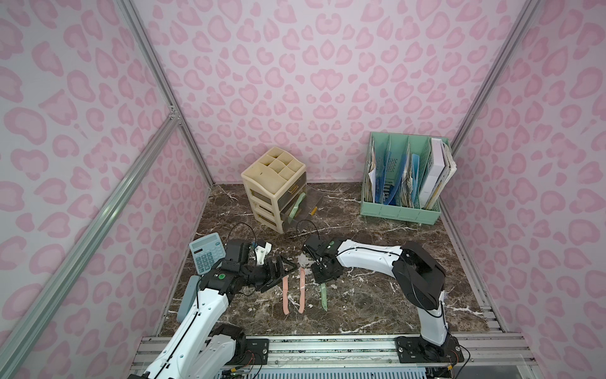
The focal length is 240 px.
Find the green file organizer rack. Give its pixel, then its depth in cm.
(404, 174), 95.2 cm
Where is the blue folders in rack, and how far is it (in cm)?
(382, 166), 98.6 cm
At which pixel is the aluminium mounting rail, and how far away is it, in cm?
(370, 352), 76.2 cm
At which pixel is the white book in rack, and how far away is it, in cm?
(441, 165), 92.5 cm
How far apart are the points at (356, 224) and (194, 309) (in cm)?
73.9
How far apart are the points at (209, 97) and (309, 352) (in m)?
0.998
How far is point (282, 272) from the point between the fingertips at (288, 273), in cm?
10.5
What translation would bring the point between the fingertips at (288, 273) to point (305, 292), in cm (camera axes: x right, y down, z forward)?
5.3, 10.1, 10.3
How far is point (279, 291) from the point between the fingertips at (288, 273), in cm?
15.4
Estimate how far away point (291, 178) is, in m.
0.898
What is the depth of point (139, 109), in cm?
78.9
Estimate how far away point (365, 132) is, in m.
1.060
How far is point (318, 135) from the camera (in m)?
1.077
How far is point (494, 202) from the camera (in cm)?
90.1
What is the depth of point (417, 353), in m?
0.742
